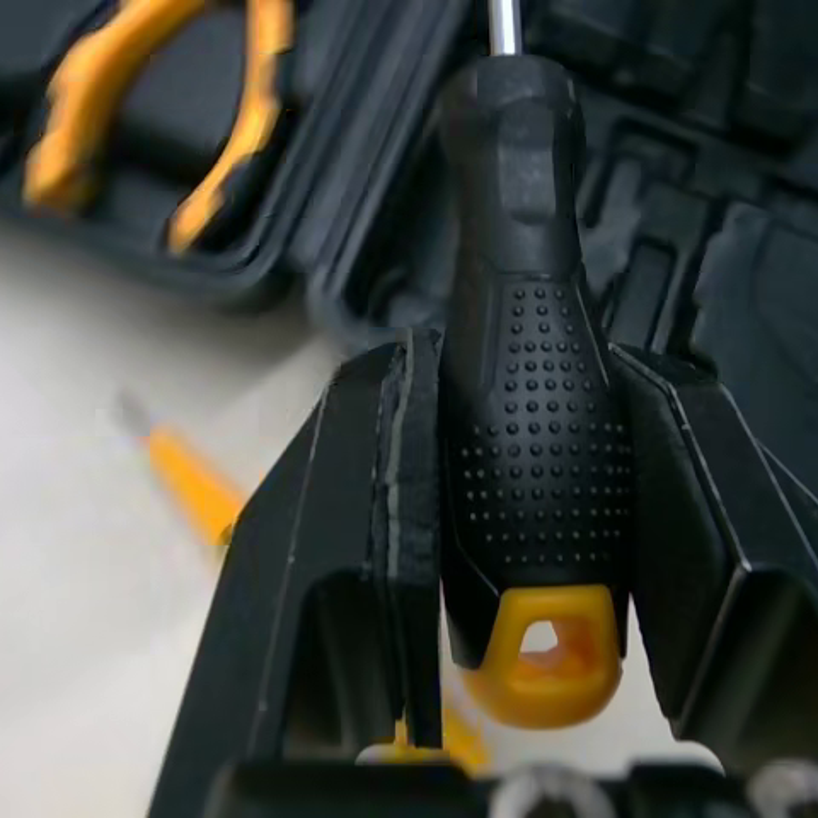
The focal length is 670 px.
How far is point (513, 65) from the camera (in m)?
0.089
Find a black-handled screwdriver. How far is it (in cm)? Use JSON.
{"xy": [537, 443], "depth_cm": 7.2}
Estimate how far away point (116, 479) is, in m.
0.175
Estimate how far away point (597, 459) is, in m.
0.072
